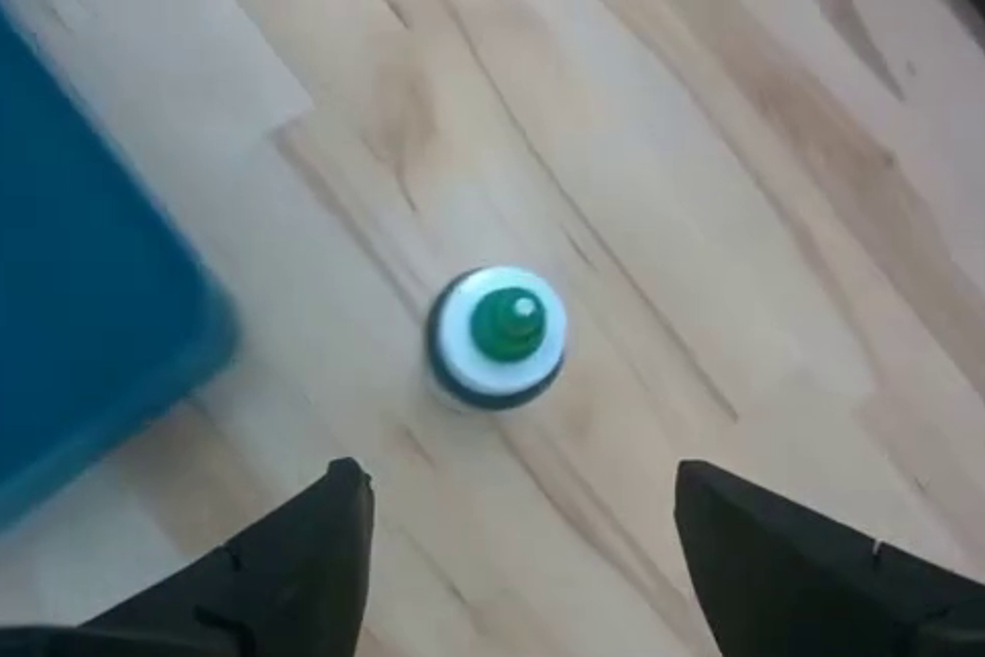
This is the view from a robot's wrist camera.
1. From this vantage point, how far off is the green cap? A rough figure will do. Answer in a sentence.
The depth at the green cap is 13 cm.
